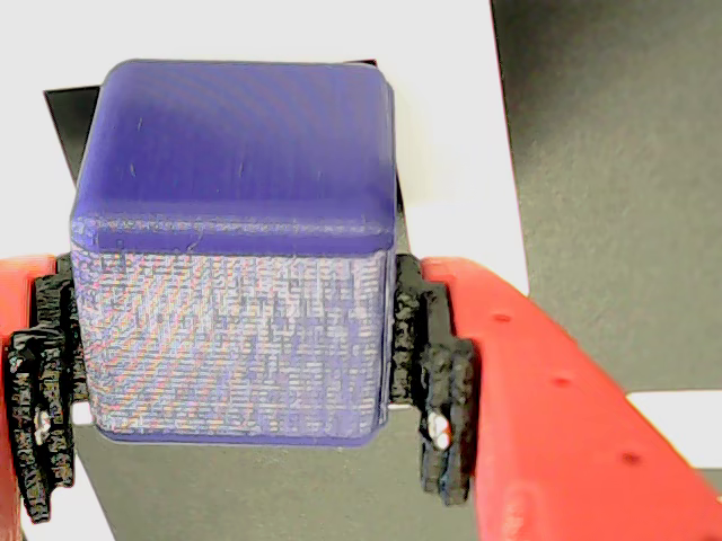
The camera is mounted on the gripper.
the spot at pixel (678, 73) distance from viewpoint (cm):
7.6
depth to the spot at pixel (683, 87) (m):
0.076
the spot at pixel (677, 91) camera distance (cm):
7.7
